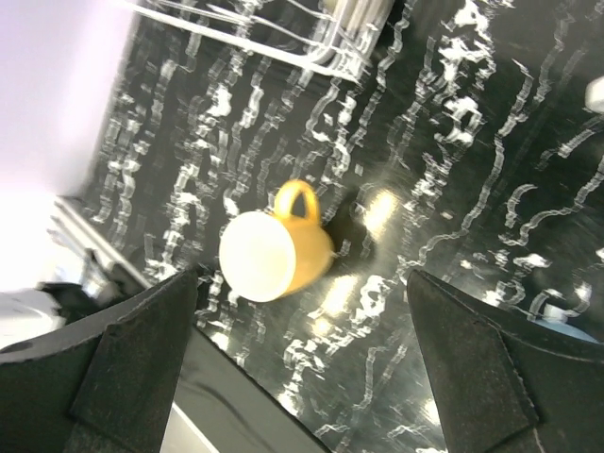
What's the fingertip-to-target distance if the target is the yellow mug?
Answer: 185 mm
